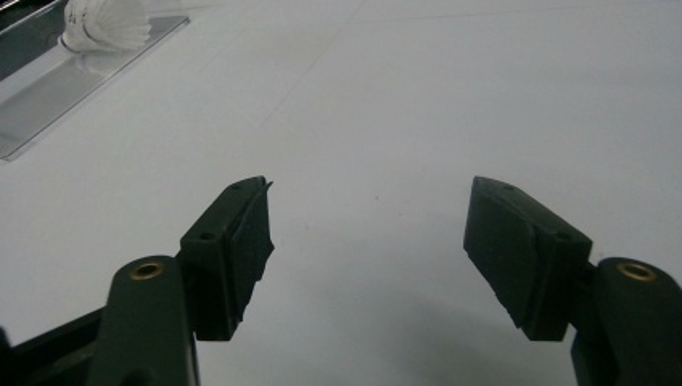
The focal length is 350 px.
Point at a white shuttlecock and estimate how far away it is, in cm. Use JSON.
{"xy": [106, 23], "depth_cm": 38.7}
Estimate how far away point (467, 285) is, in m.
0.13
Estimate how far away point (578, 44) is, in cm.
19.7
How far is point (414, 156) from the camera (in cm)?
17.4
